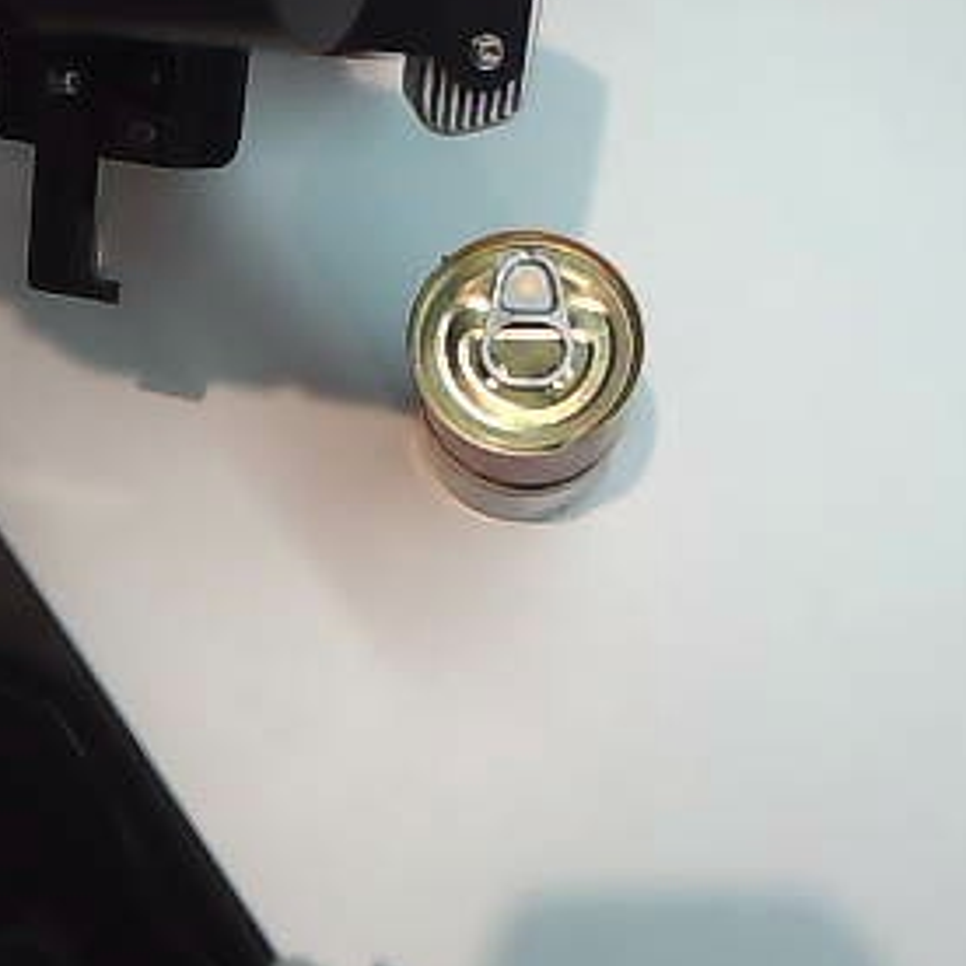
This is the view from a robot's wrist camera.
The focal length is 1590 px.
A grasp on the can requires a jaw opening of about 5.1 centimetres.
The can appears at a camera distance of 36.2 centimetres.
